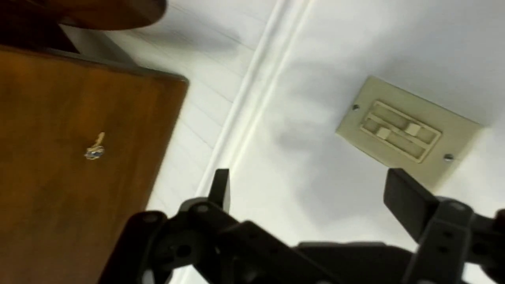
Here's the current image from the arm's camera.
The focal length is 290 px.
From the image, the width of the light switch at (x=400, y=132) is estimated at 7 centimetres.
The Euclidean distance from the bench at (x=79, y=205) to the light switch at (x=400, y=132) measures 54 centimetres.
